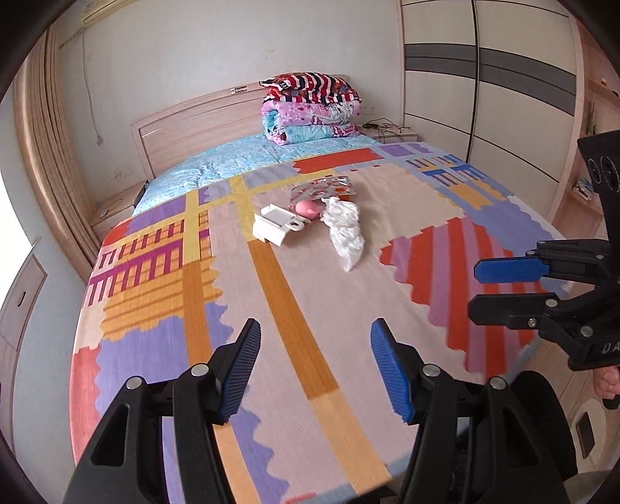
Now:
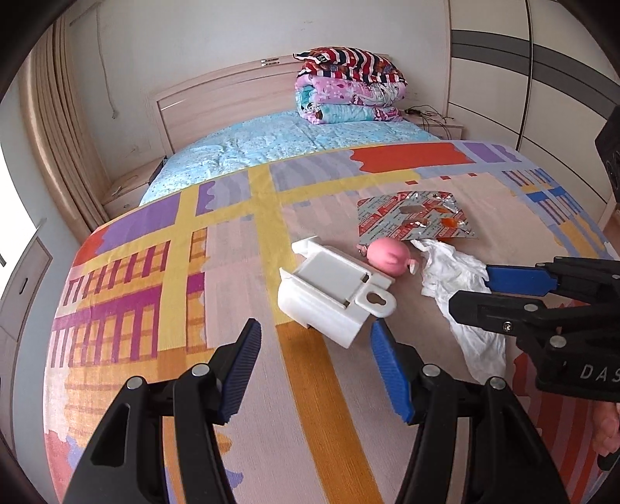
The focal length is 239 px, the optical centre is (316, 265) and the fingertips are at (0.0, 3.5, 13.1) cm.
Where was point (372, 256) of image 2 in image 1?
[297, 209]
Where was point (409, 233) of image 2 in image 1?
[315, 196]
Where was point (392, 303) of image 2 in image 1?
[302, 225]
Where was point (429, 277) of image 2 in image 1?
[324, 212]
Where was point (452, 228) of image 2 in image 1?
[341, 191]
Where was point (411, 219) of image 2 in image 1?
[318, 191]
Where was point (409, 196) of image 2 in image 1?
[320, 181]
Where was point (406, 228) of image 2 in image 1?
[314, 195]
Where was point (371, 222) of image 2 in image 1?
[297, 196]
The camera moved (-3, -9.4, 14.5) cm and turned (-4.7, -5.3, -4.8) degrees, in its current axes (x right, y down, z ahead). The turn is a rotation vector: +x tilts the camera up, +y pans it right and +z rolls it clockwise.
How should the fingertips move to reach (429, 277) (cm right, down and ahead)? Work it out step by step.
In image 1: (324, 212)
Lens distortion: small
With the camera's turn undone = (324, 212) rotated by (4.7, 5.3, 4.8) degrees = (352, 192)
Disparity in y = 192 - 277 = -85 px
Pixels from centre = 192 - 265 = -73 px
Depth = (focal length * move down - pixels from centre * move ahead) / disparity = (239 * (-9.4) - (-73) * 14.5) / (-85) = (-2246.6 - (-1058.5)) / (-85) = -1188.1 / (-85) = 14.0 cm
Right of the camera ≈ 7.2 cm
Down from the camera ≈ 0.7 cm
From the fingertips = (right, down, depth) - fingertips = (7.2, 0.7, 14.0) - (0.0, 3.5, 13.1) = (7.2, -2.8, 0.9) cm
Between the fingers? no
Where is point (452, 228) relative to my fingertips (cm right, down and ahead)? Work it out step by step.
In image 1: (341, 191)
Lens distortion: too large to triangulate
Depth by eye ≈ 15.7 cm
Right of the camera ≈ 10.2 cm
Down from the camera ≈ -2.8 cm
From the fingertips = (right, down, depth) - fingertips = (10.2, -2.8, 15.7) - (0.0, 3.5, 13.1) = (10.2, -6.3, 2.6) cm
Between the fingers? no
